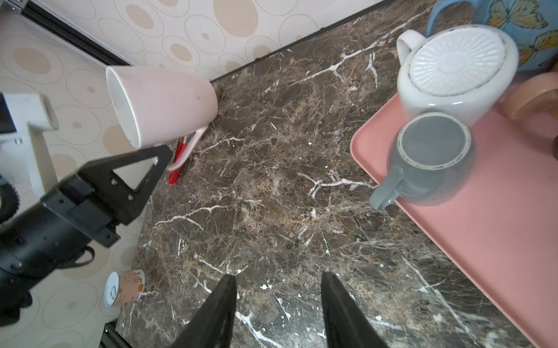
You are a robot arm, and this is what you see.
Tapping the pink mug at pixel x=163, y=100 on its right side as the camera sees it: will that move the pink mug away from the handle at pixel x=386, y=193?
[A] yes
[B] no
A
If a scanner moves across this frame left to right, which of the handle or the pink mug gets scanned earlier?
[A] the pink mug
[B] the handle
A
